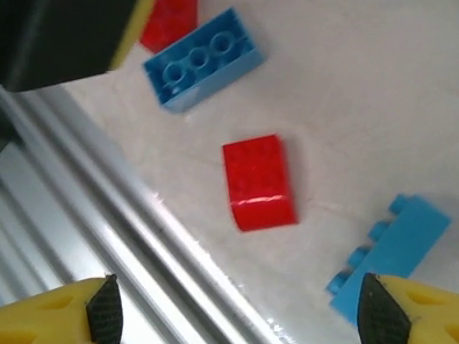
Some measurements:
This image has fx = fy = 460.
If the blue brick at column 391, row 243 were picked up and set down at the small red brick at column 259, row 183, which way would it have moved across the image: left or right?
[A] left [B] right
A
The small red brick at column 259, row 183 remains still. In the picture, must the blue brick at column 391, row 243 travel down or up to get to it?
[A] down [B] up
B
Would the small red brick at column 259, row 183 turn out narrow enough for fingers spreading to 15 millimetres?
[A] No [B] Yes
A
